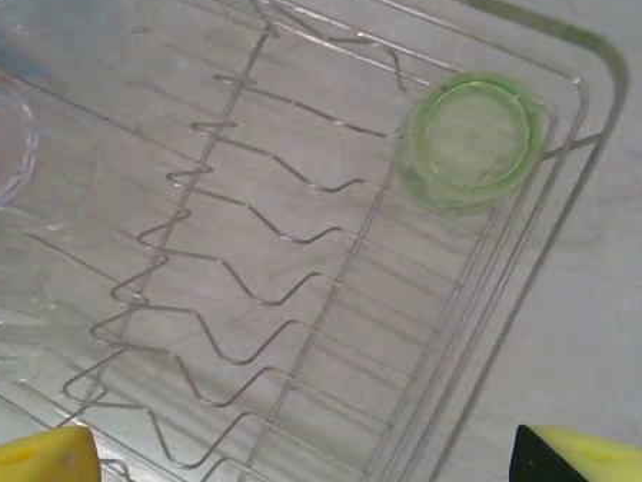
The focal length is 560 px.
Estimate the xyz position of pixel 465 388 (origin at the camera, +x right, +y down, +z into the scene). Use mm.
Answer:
(86, 88, 338)

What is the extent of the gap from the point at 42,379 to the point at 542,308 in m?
0.329

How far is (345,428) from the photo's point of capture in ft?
1.132

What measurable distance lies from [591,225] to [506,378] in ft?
0.338

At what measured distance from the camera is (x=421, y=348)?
344 millimetres

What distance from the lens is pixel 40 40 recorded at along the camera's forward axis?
25.5 cm

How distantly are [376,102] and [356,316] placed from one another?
0.136 m

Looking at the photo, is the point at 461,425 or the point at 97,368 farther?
the point at 97,368

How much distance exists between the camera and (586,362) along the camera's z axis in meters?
0.331

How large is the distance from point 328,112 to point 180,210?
117mm

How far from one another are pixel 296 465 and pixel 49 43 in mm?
274

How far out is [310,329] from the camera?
1.151 ft

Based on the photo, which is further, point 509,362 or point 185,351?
point 185,351

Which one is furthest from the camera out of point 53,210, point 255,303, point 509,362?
point 255,303

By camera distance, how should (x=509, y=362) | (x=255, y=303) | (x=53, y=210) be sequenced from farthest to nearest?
1. (x=255, y=303)
2. (x=509, y=362)
3. (x=53, y=210)

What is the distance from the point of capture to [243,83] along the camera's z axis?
37.3 centimetres

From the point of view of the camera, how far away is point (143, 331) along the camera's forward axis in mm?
368

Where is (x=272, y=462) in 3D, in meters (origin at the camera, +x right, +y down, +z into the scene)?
(-0.031, 0.139, 0.349)

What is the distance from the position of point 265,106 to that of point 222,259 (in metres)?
0.105

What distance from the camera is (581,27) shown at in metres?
0.347

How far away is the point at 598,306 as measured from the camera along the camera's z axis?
0.332 meters

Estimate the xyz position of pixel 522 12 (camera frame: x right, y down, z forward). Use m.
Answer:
(0.125, -0.142, 0.353)

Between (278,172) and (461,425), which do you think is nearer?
(461,425)
